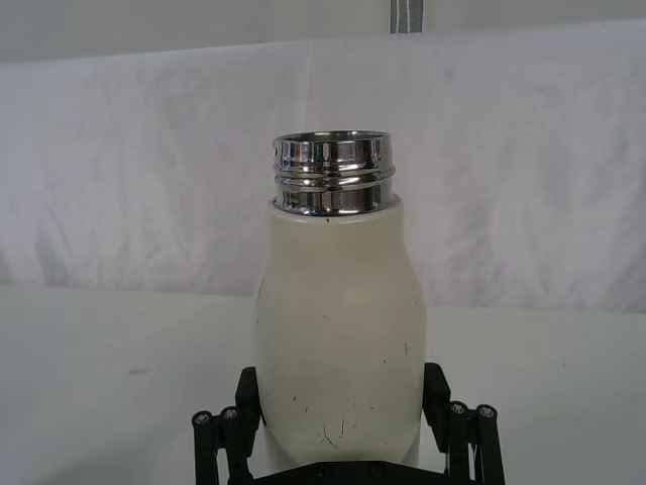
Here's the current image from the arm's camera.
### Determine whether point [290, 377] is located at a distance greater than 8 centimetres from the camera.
Yes

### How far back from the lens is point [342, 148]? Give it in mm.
122 millimetres

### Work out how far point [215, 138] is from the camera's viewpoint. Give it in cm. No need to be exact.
52 centimetres

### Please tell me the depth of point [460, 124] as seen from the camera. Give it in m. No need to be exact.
0.47 metres

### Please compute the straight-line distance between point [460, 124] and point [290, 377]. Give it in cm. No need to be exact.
41 centimetres

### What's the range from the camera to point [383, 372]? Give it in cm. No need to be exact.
14 centimetres

